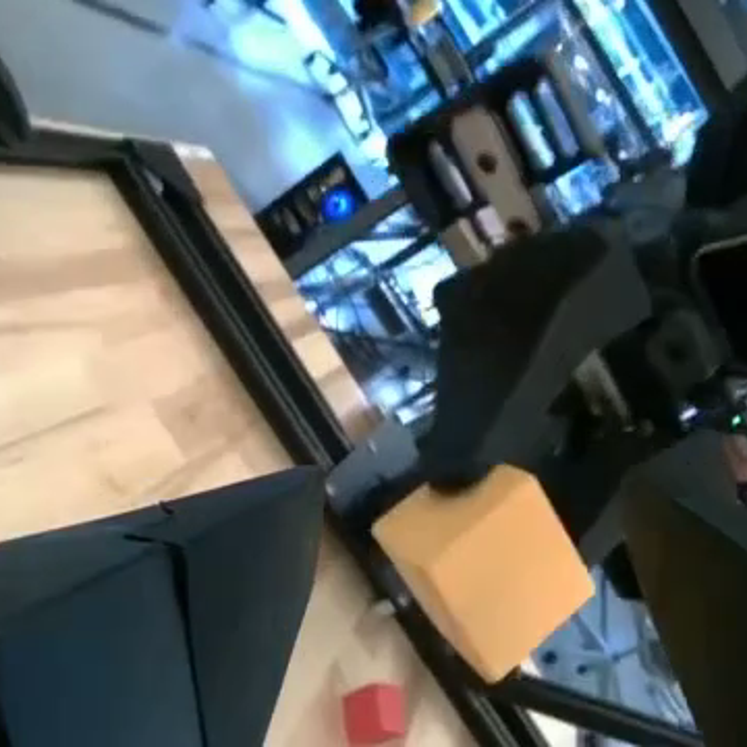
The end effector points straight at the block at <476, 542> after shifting 3 millimetres to the right and 21 millimetres down.
